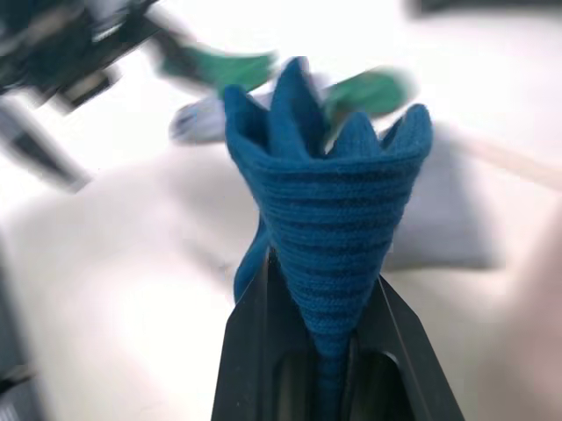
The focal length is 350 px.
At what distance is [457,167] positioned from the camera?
0.981 ft

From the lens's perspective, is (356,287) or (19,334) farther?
(19,334)

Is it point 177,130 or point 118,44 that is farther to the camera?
point 177,130

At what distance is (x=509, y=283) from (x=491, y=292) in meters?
0.014

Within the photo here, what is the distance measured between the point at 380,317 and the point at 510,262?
222mm

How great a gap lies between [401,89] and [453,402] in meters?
0.378

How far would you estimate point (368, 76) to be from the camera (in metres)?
0.400

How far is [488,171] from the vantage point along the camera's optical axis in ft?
0.952

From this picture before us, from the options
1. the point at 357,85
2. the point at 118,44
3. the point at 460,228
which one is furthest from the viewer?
the point at 357,85

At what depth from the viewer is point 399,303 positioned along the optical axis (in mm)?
68

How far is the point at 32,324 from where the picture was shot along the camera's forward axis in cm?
28.7

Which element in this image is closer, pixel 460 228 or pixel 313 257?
pixel 313 257

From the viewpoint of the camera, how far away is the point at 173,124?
0.426 m

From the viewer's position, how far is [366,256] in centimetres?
5.8

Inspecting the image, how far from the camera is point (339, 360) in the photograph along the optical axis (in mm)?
62

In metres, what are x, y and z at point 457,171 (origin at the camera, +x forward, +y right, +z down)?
(0.297, 0.153, -0.032)

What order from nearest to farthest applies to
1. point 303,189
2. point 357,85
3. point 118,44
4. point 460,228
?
point 303,189 < point 118,44 < point 460,228 < point 357,85

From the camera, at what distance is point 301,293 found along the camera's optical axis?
0.061 metres

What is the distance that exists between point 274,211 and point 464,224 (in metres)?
0.246

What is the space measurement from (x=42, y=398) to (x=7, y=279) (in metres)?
0.140

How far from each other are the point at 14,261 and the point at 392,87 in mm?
437

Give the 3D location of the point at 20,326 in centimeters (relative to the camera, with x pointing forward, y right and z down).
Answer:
(28.8, -22.2, 10.1)

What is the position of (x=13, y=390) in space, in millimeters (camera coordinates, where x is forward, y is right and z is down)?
(248, -196, 134)
